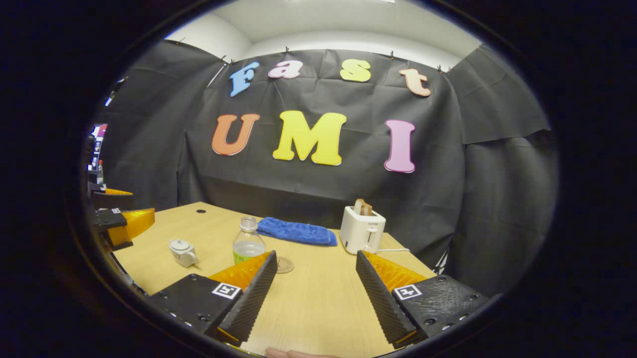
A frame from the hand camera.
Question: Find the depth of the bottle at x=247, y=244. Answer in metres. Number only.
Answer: 0.244

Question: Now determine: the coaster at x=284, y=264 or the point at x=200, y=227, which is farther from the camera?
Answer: point at x=200, y=227

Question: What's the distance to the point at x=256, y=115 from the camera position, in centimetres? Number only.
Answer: 85.6

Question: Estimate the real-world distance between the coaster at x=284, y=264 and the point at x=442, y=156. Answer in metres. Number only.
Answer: 0.889

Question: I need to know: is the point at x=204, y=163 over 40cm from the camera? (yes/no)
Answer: yes

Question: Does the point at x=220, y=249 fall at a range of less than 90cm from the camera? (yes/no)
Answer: yes

